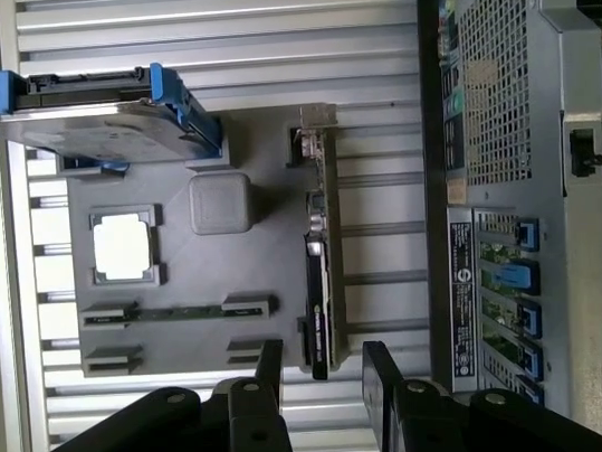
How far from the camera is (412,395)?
10.9 cm

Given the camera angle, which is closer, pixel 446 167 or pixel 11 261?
pixel 446 167

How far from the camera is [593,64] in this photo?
178 millimetres

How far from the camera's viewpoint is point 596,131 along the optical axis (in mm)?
181

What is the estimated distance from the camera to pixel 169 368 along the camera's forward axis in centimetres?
35.7

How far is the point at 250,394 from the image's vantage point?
0.107 meters

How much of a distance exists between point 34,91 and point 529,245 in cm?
24.1

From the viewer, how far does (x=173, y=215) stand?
1.144ft

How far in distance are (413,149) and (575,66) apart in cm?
17.4

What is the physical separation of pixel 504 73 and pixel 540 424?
0.191 meters

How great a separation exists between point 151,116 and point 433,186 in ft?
0.696

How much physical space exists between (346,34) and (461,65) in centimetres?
10.3

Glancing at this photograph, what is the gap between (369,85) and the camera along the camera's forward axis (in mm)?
349

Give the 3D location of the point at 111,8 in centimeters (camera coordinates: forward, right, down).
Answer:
(34.9, -15.4, -17.6)

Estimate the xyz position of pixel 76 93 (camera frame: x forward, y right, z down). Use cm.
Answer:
(19.9, -10.3, -6.1)

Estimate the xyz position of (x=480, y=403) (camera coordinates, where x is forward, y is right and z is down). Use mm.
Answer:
(108, 44, 43)

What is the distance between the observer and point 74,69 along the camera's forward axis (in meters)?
0.352

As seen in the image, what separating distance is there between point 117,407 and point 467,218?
1.053ft

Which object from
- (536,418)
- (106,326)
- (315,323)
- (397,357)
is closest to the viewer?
(536,418)

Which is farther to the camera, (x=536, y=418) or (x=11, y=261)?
(x=11, y=261)

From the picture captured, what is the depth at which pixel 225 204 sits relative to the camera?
210mm

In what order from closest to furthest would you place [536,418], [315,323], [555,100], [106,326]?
[536,418]
[555,100]
[315,323]
[106,326]

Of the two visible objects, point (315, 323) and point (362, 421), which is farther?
point (362, 421)
